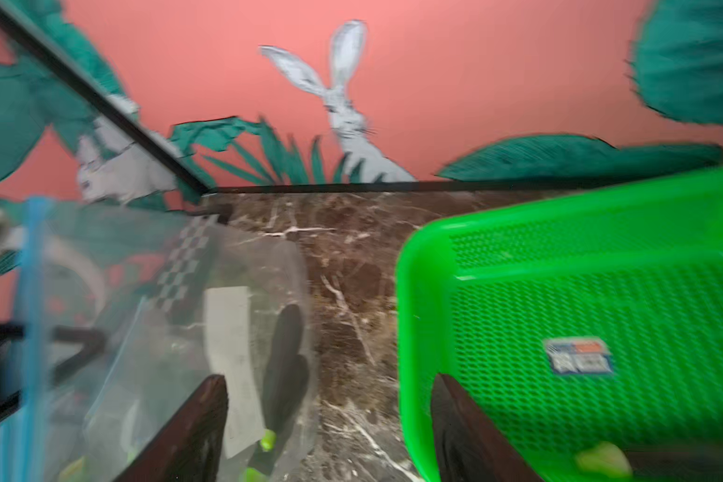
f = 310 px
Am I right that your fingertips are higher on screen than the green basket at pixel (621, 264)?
No.
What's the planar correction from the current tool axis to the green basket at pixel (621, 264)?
The sideways and vertical offset from the gripper's axis to the green basket at pixel (621, 264) is 13.2 in right and 4.9 in down.
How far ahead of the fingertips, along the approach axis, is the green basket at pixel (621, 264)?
The green basket at pixel (621, 264) is 9.3 in ahead.
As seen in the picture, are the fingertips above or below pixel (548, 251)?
The fingertips appear below pixel (548, 251) in the picture.
